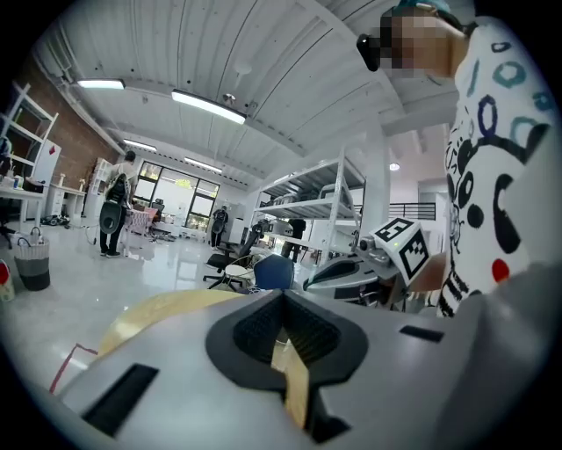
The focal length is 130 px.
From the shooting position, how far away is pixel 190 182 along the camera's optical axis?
4.699m

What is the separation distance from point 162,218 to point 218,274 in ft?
13.492

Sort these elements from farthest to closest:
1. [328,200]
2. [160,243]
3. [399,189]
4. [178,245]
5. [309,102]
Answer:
[399,189]
[178,245]
[160,243]
[309,102]
[328,200]

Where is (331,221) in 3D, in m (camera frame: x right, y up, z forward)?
(0.444, 0.027, 1.134)

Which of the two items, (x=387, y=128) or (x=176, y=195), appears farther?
(x=176, y=195)

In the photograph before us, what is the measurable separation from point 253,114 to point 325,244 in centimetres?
248.5

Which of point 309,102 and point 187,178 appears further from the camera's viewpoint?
point 187,178

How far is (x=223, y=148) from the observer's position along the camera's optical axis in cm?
321.8

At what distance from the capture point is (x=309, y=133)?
219.4cm

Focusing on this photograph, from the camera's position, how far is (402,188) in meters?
5.376

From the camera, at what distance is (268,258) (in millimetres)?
1430

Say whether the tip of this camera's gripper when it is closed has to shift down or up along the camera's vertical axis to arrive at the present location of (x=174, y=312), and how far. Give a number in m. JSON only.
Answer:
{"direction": "down", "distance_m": 0.227}

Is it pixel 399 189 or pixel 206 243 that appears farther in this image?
pixel 399 189

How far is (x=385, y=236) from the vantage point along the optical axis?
0.179m

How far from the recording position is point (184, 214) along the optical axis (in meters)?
4.671

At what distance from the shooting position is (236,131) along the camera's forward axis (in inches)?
98.29

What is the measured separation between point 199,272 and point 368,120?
3855mm

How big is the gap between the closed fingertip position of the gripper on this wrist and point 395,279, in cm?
15.8

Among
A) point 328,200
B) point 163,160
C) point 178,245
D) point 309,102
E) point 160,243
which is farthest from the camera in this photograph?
point 163,160

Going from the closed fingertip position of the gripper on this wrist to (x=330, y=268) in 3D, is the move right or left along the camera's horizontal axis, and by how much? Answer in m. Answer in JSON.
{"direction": "right", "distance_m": 0.078}

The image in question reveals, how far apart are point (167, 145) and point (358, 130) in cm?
513.4

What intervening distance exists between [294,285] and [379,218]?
1115 millimetres

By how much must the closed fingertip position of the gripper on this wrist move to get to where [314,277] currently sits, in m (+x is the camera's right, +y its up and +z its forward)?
(0.047, -0.033, 0.096)

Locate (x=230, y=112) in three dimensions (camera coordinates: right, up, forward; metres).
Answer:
(-0.754, 1.677, 1.546)

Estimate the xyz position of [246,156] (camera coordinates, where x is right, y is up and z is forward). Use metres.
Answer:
(-1.004, 1.976, 3.485)

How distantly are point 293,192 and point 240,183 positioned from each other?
12.623 ft

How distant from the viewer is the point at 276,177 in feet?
12.235
